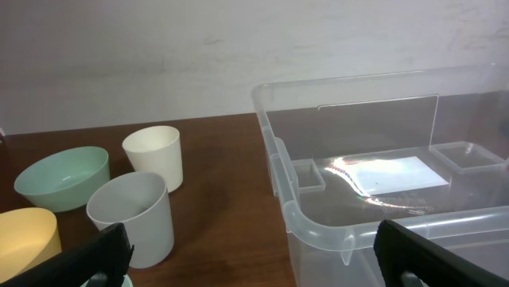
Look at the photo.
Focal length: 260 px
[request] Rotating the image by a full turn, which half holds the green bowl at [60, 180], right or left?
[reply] left
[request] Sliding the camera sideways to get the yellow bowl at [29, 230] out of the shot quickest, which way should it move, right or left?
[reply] right
